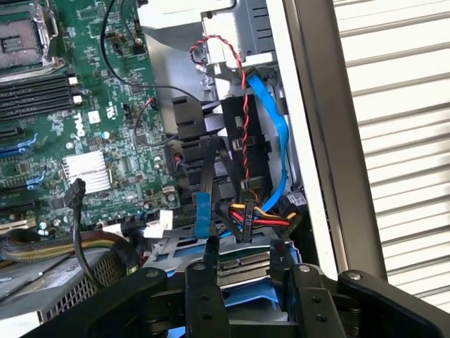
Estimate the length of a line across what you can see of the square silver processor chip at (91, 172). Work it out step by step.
Actual size ≈ 4.5 cm
Opposite edges: (67, 177), (107, 169)
Size in pixels = √((107 − 67)² + (177 − 169)²) = 41 px
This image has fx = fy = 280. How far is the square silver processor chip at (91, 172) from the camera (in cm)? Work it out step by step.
Depth = focal length × actual size ÷ size in pixels = 280 × 4.5 ÷ 41 = 30.7 cm
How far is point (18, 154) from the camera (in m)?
0.31
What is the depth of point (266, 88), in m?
0.19
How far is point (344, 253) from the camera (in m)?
0.18
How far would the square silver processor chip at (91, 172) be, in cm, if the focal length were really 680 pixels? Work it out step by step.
Depth = focal length × actual size ÷ size in pixels = 680 × 4.5 ÷ 41 = 74.6 cm
